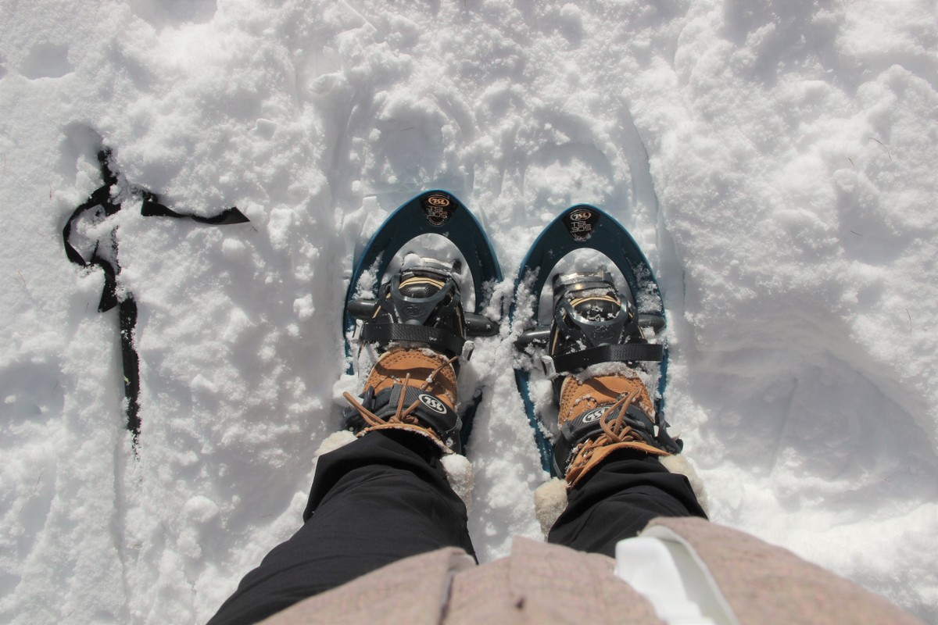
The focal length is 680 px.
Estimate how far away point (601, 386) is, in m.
0.842
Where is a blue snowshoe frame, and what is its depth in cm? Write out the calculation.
Position in the image: (619, 255)
Edges: (553, 474), (599, 208)
Size in the image = sqrt((599 - 553)^2 + (474 - 208)^2) = 270 px
Physical size: about 35.0 cm
Depth = focal length * physical size / size in the image = 680 * 35.0 / 270 = 88.1 cm
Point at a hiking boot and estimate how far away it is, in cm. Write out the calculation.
Position in the image: (599, 376)
Edges: (588, 273), (609, 454)
Size in the image = sqrt((609 - 588)^2 + (454 - 273)^2) = 182 px
Physical size: about 22.4 cm
Depth = focal length * physical size / size in the image = 680 * 22.4 / 182 = 83.7 cm
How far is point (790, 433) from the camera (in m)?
0.867
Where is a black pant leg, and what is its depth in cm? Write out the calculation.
Position in the image: (622, 501)
Edges: (549, 533), (684, 477)
Size in the image = sqrt((684 - 549)^2 + (533 - 477)^2) = 146 px
Physical size: about 14.4 cm
Depth = focal length * physical size / size in the image = 680 * 14.4 / 146 = 67.1 cm
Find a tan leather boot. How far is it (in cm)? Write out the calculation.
Position in the image: (602, 422)
Edges: (556, 459), (646, 388)
Size in the image = sqrt((646 - 556)^2 + (459 - 388)^2) = 115 px
Physical size: about 13.5 cm
Depth = focal length * physical size / size in the image = 680 * 13.5 / 115 = 79.8 cm
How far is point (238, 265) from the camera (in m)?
0.796
